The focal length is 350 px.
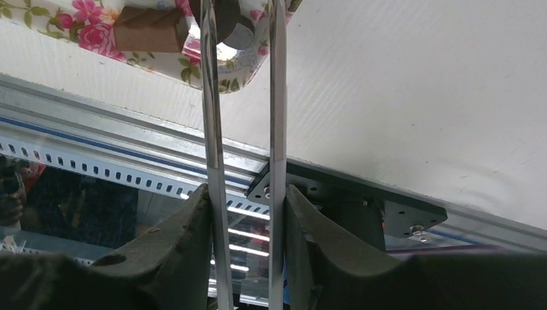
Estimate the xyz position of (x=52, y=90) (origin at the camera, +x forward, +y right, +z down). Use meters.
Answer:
(0.250, -0.164, -0.048)

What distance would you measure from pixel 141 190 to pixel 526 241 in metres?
0.433

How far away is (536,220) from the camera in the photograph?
0.376 m

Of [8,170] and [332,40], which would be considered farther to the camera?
[8,170]

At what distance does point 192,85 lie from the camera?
0.210 metres

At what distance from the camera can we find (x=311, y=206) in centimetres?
11.1

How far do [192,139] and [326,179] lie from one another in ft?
0.423

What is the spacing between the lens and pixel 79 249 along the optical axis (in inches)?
14.78

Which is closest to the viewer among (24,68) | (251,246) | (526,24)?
(526,24)

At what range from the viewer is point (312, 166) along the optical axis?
322mm

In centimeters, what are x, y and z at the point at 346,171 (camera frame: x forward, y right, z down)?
(32.0, 6.5, 1.5)

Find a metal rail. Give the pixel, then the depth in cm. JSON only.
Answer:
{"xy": [68, 120], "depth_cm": 28.1}

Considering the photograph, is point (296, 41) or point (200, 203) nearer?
point (200, 203)

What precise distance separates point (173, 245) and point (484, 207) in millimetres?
365

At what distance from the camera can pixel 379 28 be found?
0.193m

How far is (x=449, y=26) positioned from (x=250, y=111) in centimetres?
13.3

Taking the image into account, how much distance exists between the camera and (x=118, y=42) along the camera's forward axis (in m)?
0.178

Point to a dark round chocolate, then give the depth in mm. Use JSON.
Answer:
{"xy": [227, 11], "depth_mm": 163}

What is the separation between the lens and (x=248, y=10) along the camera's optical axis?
7.19 inches
